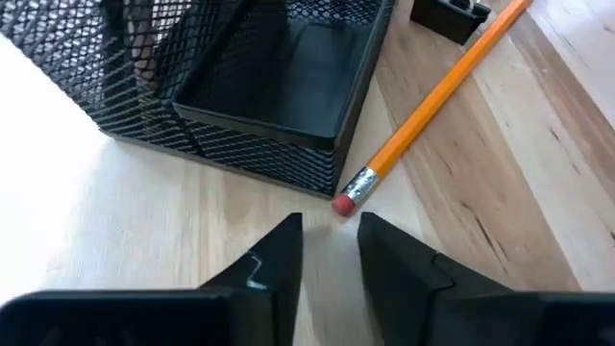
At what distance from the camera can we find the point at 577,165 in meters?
0.107

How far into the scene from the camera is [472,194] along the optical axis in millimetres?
101

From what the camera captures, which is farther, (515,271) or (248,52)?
(248,52)

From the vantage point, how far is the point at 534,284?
9.1 centimetres

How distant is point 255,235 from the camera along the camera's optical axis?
98mm

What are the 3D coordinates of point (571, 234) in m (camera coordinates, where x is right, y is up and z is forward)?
(0.082, -0.018, 0.096)

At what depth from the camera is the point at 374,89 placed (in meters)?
0.125

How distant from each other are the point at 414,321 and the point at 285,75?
0.334 ft

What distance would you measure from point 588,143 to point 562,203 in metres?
0.028

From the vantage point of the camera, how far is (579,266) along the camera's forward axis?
3.63 inches

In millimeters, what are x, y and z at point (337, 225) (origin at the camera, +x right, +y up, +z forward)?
(9, -16, 99)

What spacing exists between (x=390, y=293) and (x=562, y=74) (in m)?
0.118

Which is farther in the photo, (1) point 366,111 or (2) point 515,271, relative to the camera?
(1) point 366,111

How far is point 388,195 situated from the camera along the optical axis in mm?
102

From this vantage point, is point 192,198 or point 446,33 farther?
point 446,33

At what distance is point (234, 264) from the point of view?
68mm

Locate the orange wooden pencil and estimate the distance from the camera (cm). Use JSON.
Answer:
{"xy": [437, 98], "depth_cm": 11.6}

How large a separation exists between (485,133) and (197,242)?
10.7cm
